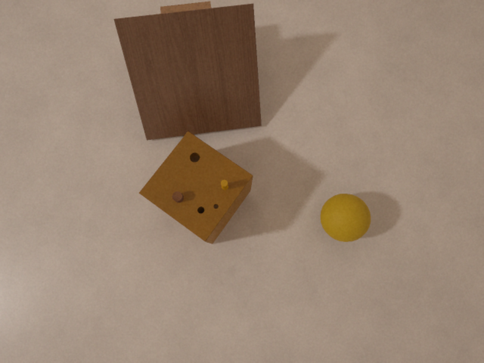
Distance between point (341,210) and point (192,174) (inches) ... 6.1
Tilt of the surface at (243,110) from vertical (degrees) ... 46
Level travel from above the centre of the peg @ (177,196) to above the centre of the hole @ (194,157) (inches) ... 1.7
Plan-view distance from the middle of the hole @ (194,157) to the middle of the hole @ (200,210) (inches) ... 2.1
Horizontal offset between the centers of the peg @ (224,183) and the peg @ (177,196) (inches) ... 1.8
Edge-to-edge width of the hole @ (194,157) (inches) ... 0.4
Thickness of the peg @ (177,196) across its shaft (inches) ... 0.4
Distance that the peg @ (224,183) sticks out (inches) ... 0.6
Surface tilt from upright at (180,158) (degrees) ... 90
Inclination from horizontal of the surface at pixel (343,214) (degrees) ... 21
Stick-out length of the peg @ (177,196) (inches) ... 0.4
